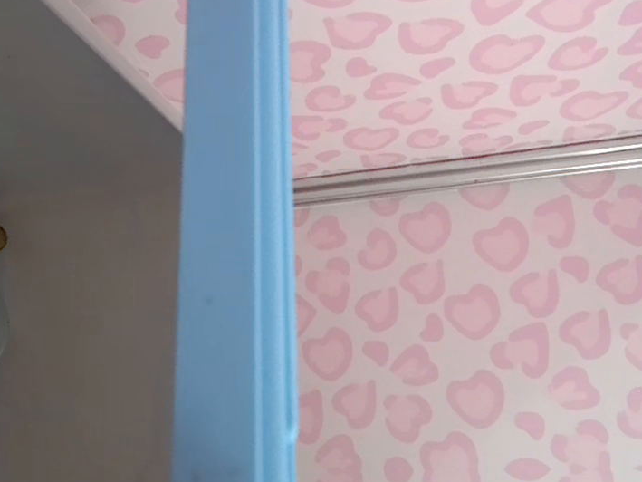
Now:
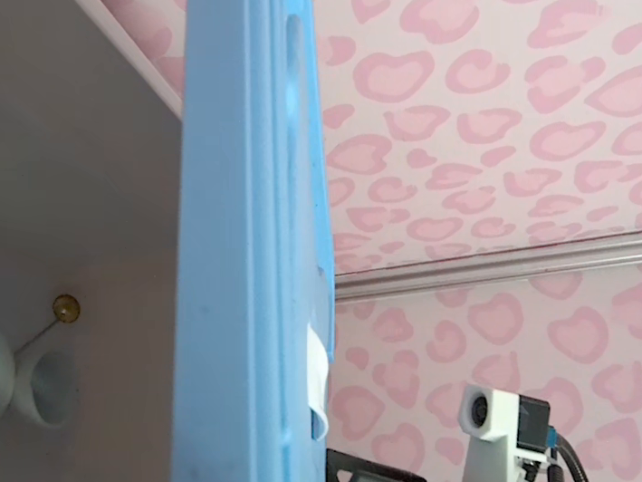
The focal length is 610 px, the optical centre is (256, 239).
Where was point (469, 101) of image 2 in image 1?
[411, 9]
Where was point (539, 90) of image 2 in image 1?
[482, 0]
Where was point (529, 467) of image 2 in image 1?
moved
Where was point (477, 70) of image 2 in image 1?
out of view
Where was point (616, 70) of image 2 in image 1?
out of view
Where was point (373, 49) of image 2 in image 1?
out of view
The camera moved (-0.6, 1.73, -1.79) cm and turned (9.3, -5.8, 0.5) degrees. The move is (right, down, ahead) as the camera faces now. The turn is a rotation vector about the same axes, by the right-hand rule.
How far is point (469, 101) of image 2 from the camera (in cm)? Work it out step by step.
In image 1: (411, 9)
Lens distortion: small, but non-square pixels can throw off triangulation
Estimated depth ≈ 59.5 cm
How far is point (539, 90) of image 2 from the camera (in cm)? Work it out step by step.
In image 1: (482, 0)
Lens distortion: small, but non-square pixels can throw off triangulation
Estimated depth ≈ 58.2 cm
